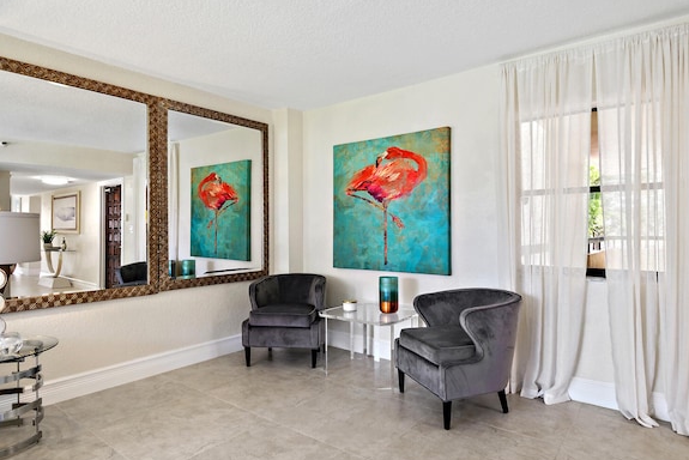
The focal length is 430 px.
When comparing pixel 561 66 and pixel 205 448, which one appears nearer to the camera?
pixel 205 448

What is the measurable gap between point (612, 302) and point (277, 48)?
2973 mm

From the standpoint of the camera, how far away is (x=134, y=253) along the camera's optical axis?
3.66 meters

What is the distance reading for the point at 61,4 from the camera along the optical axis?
257 centimetres

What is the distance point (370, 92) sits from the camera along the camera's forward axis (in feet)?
14.0

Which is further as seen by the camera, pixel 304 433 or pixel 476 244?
pixel 476 244

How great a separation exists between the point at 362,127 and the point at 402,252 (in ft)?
4.44

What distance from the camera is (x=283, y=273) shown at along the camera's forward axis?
470 cm

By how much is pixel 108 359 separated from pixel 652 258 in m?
4.05

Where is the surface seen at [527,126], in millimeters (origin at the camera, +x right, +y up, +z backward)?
(1409, 797, -3336)

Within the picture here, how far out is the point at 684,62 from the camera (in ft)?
8.96

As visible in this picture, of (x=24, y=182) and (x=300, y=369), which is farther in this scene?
(x=300, y=369)

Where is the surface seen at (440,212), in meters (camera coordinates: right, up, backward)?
(0.84, 0.15, -3.80)

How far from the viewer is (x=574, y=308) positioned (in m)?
3.09

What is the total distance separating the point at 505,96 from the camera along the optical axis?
11.2 ft

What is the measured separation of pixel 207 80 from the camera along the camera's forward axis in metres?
3.90

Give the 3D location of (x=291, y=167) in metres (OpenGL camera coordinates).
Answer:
(-0.58, 0.70, -4.79)

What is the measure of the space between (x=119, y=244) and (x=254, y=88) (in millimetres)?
1858

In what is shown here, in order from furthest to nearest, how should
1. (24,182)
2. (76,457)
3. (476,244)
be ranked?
1. (476,244)
2. (24,182)
3. (76,457)

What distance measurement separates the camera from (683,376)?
2673 millimetres

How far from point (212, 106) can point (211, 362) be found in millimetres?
2492

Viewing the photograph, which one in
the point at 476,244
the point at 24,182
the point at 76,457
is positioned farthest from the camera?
the point at 476,244

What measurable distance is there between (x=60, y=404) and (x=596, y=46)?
4.60 meters
